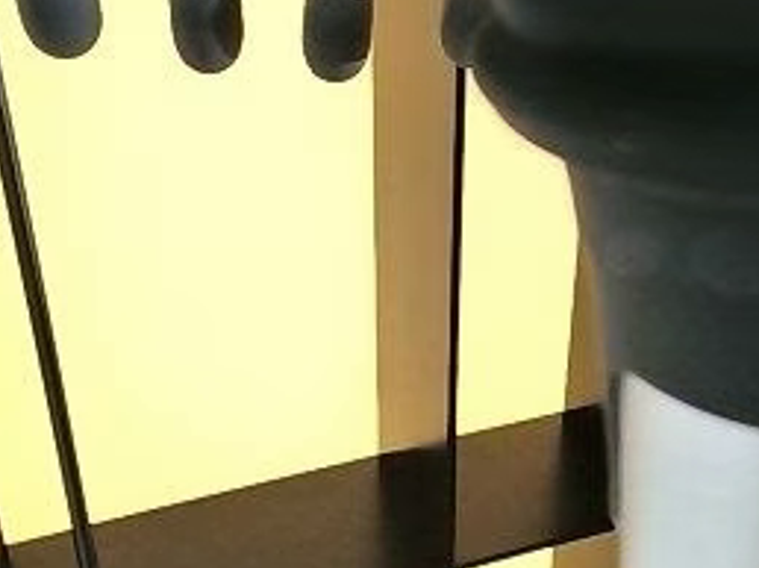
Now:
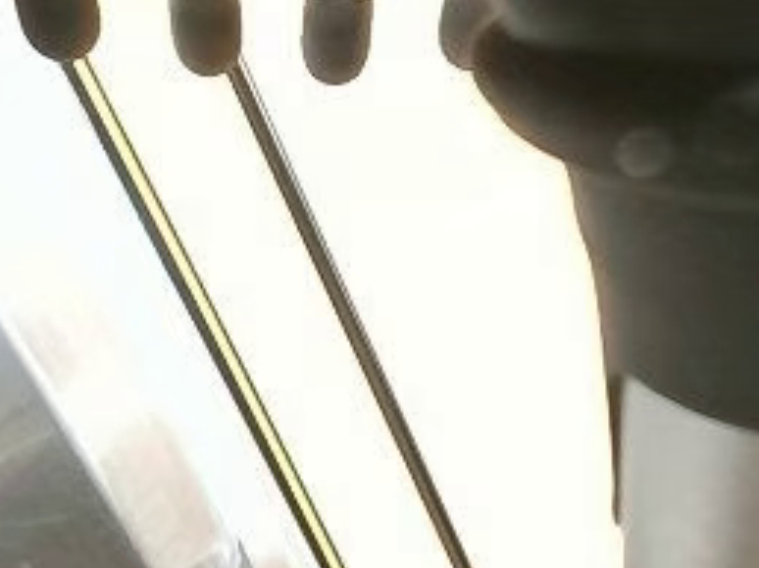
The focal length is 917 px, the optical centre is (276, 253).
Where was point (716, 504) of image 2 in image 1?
on the gripper
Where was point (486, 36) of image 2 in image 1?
on the gripper
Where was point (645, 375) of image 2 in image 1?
on the gripper
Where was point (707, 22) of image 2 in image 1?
on the gripper
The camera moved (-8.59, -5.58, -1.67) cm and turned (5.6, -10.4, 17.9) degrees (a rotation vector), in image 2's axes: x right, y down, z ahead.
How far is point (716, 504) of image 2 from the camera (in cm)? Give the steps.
In image 1: it moves with the camera, so can't triangulate
Depth ≈ 6.9 cm
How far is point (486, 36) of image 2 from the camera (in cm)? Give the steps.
In image 1: it moves with the camera, so can't triangulate
Depth ≈ 6.6 cm
